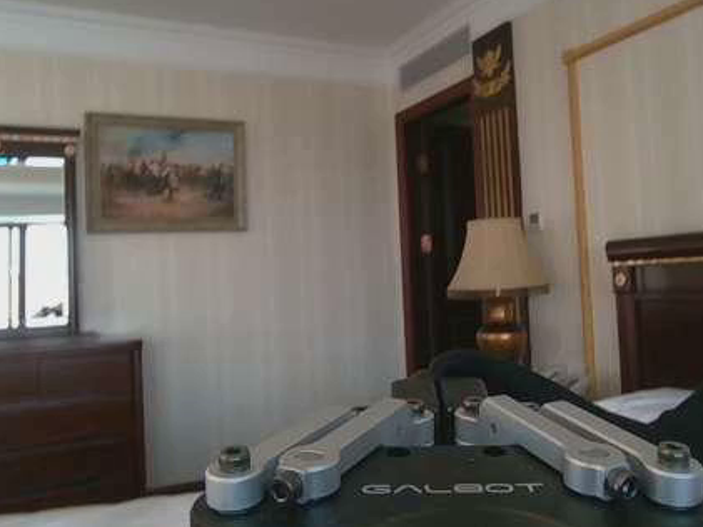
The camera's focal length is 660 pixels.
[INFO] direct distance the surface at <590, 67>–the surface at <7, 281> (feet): 9
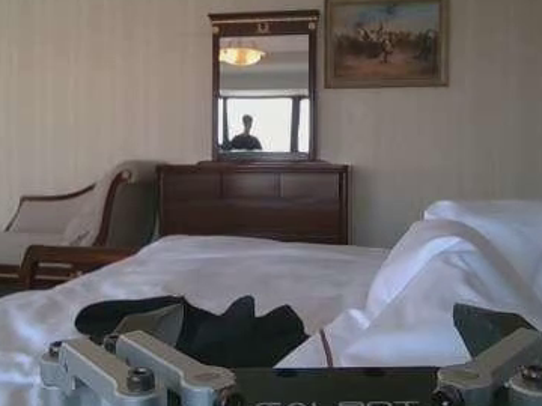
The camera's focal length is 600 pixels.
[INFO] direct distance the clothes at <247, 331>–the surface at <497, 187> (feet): 11
